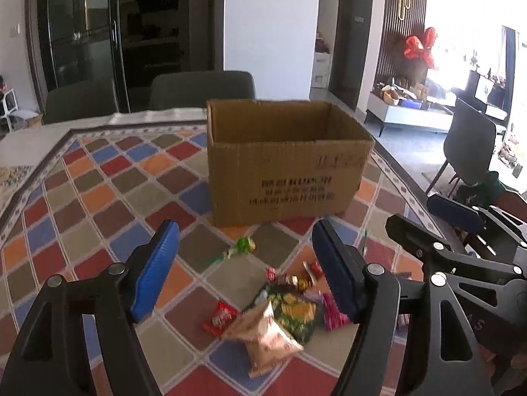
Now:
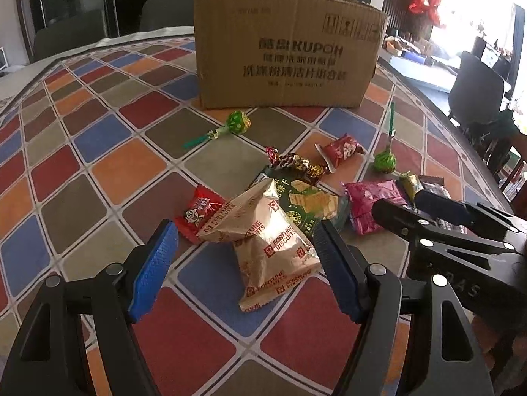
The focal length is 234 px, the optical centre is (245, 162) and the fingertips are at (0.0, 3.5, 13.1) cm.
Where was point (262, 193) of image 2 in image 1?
[262, 312]
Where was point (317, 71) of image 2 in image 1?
[310, 196]
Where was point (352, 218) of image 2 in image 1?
[325, 318]
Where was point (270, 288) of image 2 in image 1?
[267, 366]
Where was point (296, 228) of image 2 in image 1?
[285, 331]
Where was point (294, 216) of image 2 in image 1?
[284, 321]
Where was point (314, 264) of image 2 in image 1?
[295, 351]
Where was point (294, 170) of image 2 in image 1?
[285, 288]
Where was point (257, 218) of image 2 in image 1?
[259, 331]
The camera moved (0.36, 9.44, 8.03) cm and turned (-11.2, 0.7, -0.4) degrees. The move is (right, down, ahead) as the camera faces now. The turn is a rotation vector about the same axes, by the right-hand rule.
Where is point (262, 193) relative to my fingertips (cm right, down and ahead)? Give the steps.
Same point in image 1: (262, 312)
Lens distortion: too large to triangulate
Depth by eye ≈ 15.7 cm
Right of the camera = (x - centre x) × depth / focal length = (262 - 245) × 15.7 / 234 = 1.1 cm
Down from the camera = (y - centre y) × depth / focal length = (193 - 162) × 15.7 / 234 = 2.1 cm
Offset = (right, down, depth) - fingertips = (1.1, 2.1, 15.7) - (0.0, 3.5, 13.1) = (1.1, -1.4, 2.6) cm
If I closed now, would that point be between the fingertips? no
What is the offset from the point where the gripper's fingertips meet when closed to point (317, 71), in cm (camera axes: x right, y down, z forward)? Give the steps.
Same point in image 1: (310, 196)
Lens distortion: too large to triangulate
Depth by eye ≈ 25.9 cm
Right of the camera ≈ 8.8 cm
Down from the camera ≈ -11.0 cm
Offset = (right, down, depth) - fingertips = (8.8, -11.0, 25.9) - (0.0, 3.5, 13.1) = (8.8, -14.5, 12.8) cm
If I closed now, would that point be between the fingertips? no
